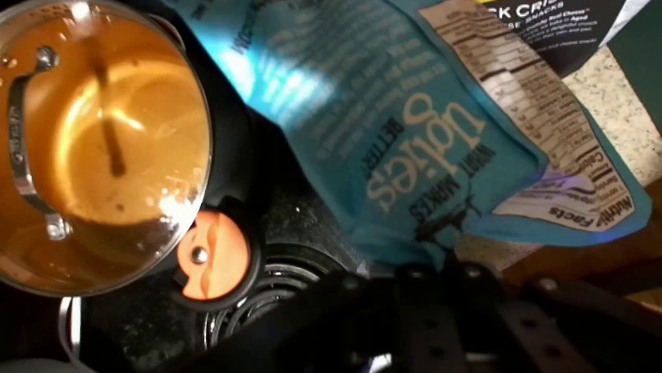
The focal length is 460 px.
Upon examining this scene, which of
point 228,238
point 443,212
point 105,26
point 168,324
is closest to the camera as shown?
point 443,212

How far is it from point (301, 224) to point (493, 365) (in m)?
0.391

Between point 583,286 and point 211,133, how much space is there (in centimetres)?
27.1

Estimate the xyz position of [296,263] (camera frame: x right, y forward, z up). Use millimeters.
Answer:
(-36, 475, -79)

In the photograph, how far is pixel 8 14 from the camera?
1.181 feet

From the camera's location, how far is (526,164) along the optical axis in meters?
0.131

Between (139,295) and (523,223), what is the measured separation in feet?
1.512

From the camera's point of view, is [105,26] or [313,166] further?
[105,26]

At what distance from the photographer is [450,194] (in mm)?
127

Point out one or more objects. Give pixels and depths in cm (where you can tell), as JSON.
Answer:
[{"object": "crinkly blue product bag", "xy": [354, 97], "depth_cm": 13.7}, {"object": "glass-lidded pot", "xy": [76, 142]}]

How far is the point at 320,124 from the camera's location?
0.458 feet

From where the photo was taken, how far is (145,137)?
483 mm

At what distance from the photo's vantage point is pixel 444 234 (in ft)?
0.417

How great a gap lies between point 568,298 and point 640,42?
44.4 cm

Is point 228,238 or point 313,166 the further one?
point 228,238

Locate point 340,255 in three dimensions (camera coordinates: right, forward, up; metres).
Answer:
(0.010, 0.473, -0.071)

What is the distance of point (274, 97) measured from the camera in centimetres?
14.5

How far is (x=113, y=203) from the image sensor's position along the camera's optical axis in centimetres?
48.2
